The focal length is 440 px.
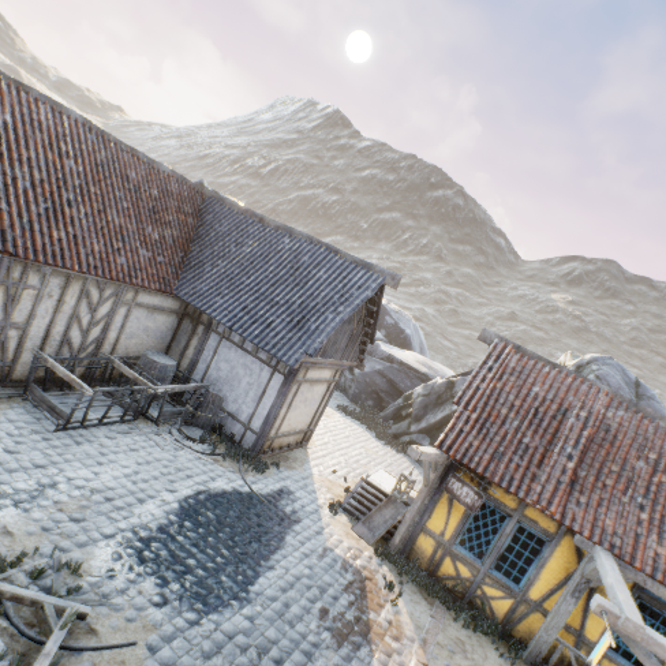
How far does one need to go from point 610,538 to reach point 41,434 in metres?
11.3

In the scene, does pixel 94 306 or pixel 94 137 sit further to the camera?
pixel 94 137

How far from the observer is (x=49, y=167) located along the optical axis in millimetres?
9875

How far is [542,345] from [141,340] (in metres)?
70.1

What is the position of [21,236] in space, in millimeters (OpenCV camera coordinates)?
(-6065, -1845, 8726)

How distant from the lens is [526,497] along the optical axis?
28.9 feet

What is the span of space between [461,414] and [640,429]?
13.4 ft

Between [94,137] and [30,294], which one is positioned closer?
[30,294]

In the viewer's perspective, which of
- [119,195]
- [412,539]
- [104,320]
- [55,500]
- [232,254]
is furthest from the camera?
[232,254]

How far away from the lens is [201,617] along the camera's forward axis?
618 centimetres

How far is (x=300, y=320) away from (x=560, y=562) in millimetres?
7950

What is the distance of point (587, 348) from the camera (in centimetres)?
7671

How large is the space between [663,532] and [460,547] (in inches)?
156

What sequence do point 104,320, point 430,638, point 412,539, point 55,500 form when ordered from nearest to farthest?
point 55,500 < point 430,638 < point 412,539 < point 104,320

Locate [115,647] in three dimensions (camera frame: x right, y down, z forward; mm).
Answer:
(-2663, 3865, 5189)

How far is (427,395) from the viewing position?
19.8m

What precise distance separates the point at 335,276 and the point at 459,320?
60533 millimetres

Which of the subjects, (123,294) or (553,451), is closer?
(553,451)

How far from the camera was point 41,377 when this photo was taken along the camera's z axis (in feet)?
33.3

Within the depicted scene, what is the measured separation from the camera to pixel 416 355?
31.0m

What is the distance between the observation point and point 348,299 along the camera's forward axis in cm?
1173

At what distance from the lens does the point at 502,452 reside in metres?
9.49

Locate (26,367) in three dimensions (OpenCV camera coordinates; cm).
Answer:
(-677, 80, 976)
